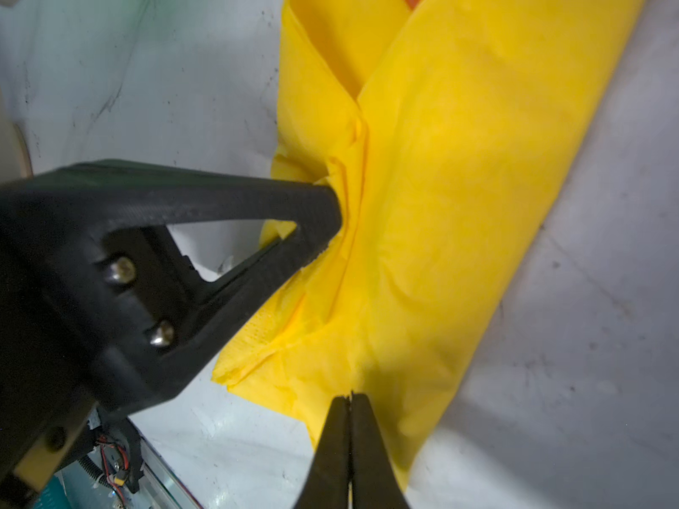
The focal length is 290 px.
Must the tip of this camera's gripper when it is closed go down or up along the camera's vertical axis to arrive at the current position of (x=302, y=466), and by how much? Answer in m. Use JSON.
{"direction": "down", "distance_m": 0.052}

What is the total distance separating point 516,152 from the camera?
65mm

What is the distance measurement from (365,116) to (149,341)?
8.6 cm

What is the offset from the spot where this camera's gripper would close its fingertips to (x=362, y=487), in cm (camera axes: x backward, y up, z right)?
(3.5, 0.3, 0.3)

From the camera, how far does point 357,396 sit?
90 millimetres

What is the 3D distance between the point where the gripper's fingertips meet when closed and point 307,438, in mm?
59

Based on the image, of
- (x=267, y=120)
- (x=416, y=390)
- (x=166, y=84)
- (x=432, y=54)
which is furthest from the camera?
(x=166, y=84)

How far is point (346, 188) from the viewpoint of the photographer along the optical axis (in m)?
0.092

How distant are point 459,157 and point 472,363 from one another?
0.192ft

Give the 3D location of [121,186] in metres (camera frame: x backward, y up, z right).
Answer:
(-0.071, 0.016, -0.054)

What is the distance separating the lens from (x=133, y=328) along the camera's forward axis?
8.0cm

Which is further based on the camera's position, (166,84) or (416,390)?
(166,84)

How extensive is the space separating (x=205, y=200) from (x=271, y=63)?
6.5cm

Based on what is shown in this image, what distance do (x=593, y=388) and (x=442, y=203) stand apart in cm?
5.9

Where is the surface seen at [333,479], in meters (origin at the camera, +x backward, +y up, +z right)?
(-0.063, -0.045, -0.001)

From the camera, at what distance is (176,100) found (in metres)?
0.152

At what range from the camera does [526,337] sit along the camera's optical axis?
7.8 cm

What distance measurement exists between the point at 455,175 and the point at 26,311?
0.361 feet

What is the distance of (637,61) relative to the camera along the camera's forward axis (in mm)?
56

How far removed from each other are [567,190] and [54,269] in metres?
0.123

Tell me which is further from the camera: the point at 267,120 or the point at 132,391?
the point at 267,120

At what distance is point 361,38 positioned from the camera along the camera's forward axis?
0.082 metres

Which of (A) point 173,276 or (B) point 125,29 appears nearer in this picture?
(A) point 173,276

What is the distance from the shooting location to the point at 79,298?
0.072 meters

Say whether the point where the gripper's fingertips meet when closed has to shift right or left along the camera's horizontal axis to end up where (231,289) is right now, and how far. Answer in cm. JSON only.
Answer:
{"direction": "left", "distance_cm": 3.8}

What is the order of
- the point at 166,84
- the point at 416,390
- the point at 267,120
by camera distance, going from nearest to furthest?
1. the point at 416,390
2. the point at 267,120
3. the point at 166,84

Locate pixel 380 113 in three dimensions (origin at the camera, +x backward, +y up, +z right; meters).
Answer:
(-0.080, 0.038, 0.012)
